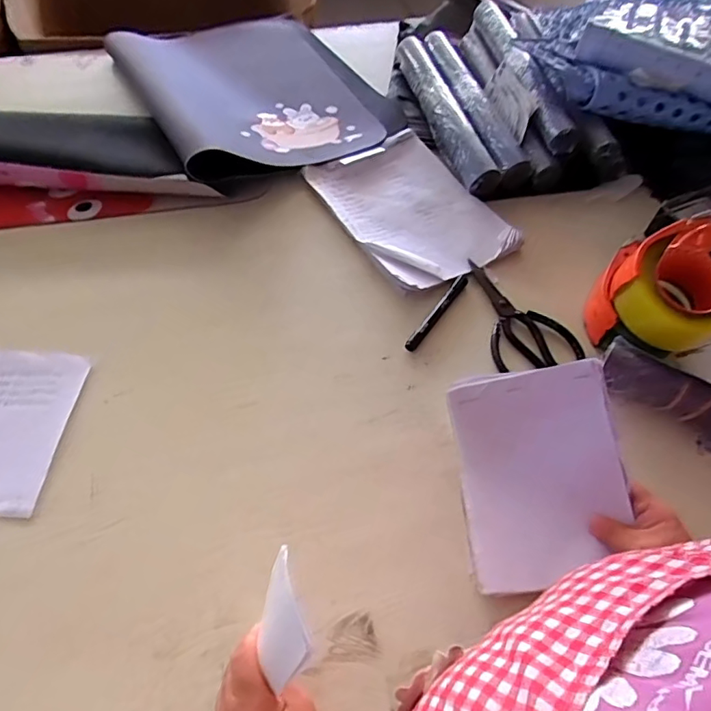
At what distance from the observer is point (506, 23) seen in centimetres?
92.7

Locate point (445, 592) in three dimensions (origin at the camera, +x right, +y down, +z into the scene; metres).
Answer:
(0.085, 0.224, 0.492)

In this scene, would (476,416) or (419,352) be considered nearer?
(476,416)

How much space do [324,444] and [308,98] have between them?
2.314 feet

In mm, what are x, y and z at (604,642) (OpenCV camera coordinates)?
(128, 147, 266)

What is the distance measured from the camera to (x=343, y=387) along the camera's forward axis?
2.016 ft

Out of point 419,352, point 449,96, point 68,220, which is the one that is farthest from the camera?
point 449,96

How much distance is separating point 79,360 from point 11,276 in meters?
0.170

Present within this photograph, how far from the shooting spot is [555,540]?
1.641 feet

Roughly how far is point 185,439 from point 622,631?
445 mm

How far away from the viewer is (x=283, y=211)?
754 millimetres

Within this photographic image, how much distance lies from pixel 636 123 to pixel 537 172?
183 millimetres

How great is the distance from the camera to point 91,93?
994 millimetres

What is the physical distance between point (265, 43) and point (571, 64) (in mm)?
553

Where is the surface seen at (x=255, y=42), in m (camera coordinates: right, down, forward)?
(-0.188, -0.591, 0.995)

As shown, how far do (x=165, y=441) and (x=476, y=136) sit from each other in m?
0.614

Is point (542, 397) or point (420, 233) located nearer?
point (542, 397)

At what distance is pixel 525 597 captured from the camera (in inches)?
18.87

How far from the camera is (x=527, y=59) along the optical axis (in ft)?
2.756

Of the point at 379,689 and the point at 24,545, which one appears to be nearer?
the point at 379,689

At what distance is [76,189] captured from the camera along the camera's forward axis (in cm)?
76.1

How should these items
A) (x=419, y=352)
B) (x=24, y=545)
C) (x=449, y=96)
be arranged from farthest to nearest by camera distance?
(x=449, y=96) → (x=419, y=352) → (x=24, y=545)

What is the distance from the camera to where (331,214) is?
2.496 ft
